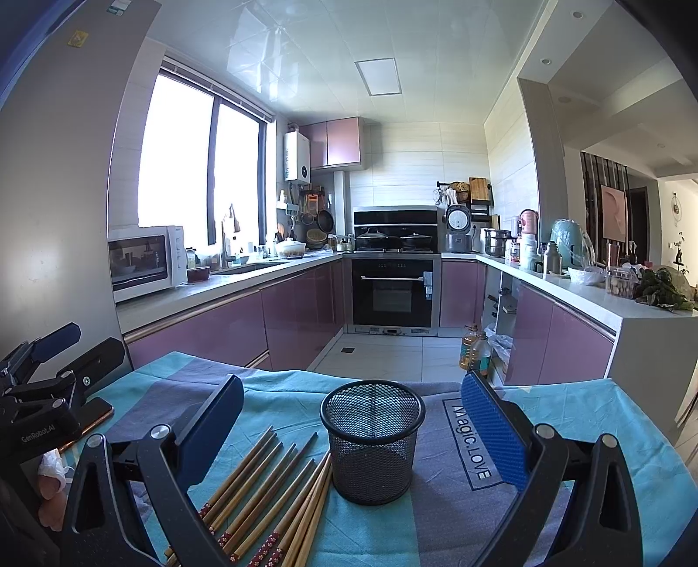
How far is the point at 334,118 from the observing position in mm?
2313

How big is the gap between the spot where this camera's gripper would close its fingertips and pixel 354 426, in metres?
0.12

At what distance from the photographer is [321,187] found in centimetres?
273.8

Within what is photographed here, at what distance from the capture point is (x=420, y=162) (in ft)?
8.16

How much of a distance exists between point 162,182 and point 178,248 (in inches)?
28.13

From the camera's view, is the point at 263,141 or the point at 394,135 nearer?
the point at 263,141

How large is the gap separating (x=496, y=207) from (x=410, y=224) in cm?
92.3

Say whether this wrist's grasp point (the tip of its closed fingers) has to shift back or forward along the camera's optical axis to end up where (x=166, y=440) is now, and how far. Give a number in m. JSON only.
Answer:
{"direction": "back", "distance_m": 0.072}

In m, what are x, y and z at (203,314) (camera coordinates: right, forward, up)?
(-0.500, 0.811, -0.043)

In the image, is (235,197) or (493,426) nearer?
(493,426)

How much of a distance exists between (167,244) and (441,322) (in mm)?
2182

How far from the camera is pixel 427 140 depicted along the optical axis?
2.40 meters

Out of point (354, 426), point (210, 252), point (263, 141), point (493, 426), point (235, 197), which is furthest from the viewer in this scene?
point (263, 141)

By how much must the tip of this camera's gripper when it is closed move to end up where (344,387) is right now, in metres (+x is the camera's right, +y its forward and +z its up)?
(-0.007, 0.108, -0.042)

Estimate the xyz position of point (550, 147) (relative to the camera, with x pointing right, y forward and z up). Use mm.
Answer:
(1323, 1181, 1024)

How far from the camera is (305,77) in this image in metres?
1.50

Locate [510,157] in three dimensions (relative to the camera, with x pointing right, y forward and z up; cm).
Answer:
(131.3, 168.1, 118.7)

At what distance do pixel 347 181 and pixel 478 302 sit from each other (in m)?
1.82

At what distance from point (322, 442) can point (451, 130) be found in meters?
3.05

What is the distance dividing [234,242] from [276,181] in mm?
893

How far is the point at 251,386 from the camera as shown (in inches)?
15.32

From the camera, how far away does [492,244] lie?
1.83 m

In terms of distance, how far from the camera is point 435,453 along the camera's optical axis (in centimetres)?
25.2

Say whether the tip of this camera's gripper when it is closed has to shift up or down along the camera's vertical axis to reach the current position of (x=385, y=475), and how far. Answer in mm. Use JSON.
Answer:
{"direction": "down", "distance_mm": 106}

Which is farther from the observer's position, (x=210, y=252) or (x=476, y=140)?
(x=476, y=140)

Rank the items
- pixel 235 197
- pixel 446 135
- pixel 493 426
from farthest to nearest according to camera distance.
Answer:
1. pixel 446 135
2. pixel 235 197
3. pixel 493 426

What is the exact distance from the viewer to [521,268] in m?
1.19
